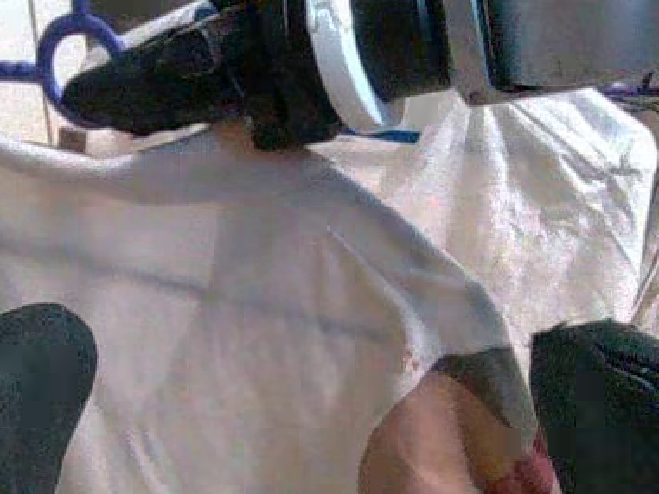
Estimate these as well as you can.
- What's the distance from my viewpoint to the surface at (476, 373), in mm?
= 274
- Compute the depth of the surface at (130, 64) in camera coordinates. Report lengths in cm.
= 23.2
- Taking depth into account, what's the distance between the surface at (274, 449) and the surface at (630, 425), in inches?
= 9.9
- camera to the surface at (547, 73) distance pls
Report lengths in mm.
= 192
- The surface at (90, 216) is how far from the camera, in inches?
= 10.9
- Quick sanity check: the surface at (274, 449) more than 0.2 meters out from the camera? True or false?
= true
